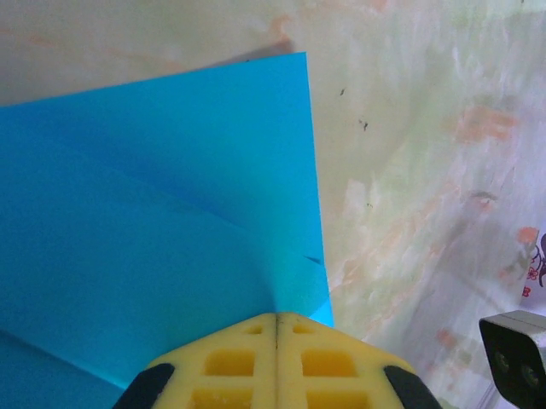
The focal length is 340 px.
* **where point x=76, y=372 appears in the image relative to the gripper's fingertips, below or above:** Below
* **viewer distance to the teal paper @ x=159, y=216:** 6 cm
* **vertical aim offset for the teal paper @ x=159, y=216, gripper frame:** Up by 4 cm
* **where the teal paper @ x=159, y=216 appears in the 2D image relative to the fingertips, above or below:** Above
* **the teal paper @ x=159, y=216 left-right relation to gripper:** Left
